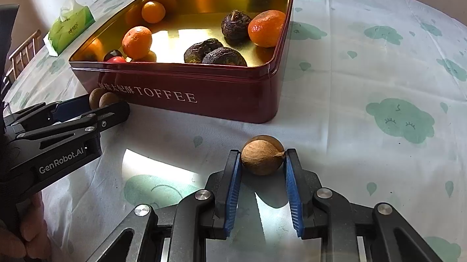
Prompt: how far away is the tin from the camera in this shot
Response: 13.3 cm

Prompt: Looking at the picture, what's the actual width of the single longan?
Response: 2.4 cm

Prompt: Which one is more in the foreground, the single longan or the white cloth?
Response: the single longan

